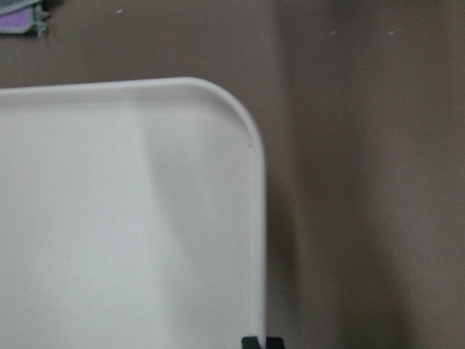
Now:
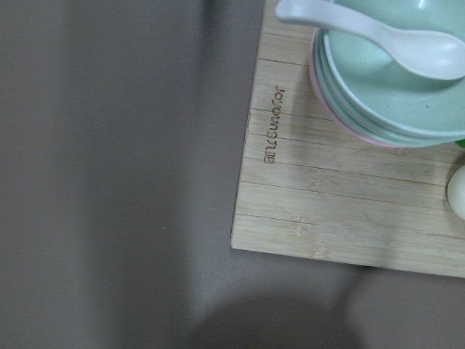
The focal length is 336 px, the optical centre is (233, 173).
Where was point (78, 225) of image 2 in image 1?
out of view
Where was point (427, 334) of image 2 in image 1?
out of view
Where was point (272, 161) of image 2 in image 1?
out of view
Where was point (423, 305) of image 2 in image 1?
out of view
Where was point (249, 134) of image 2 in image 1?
out of view
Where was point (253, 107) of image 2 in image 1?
out of view
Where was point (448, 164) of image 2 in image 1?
out of view
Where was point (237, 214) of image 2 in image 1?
out of view
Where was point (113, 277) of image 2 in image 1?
out of view
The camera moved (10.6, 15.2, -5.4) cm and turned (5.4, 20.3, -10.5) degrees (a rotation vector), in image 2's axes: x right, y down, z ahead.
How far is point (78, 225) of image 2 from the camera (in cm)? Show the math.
In image 1: out of view, so can't triangulate
Depth ≈ 32.7 cm
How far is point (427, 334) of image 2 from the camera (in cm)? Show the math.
In image 1: out of view, so can't triangulate
Depth ≈ 34.7 cm
